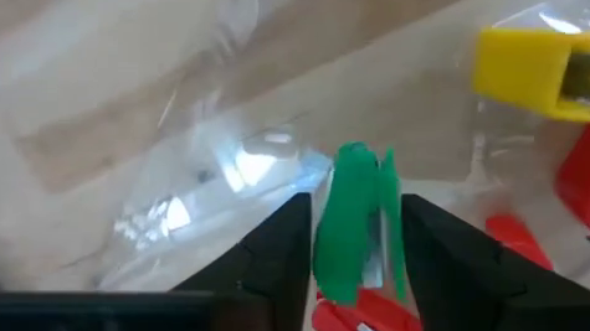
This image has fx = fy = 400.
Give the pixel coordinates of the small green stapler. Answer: (354,221)
